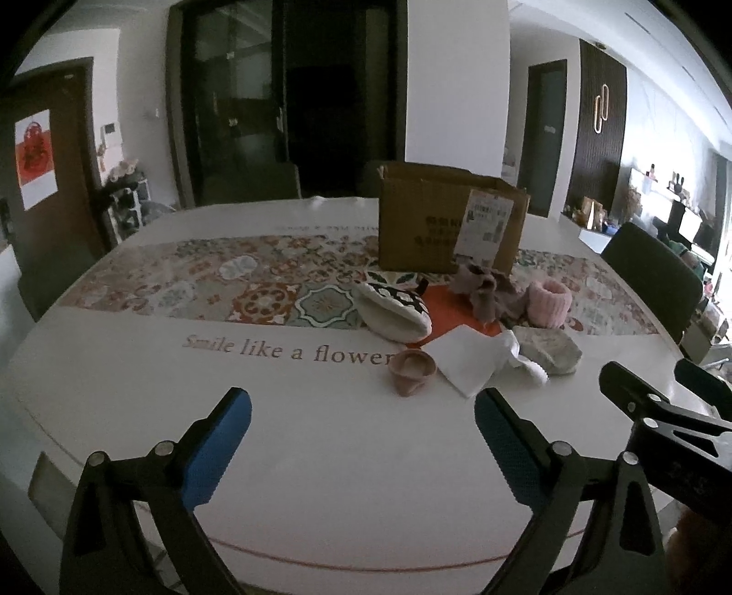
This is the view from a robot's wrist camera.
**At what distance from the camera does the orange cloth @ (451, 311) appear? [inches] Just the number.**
14.4

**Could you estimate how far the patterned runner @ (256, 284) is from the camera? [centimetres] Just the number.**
43.2

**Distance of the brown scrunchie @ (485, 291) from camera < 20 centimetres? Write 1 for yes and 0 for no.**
0

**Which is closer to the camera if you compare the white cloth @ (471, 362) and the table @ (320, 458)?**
table

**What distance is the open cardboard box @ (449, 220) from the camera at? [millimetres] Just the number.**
393

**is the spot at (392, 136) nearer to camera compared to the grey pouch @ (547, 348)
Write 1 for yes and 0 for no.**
0

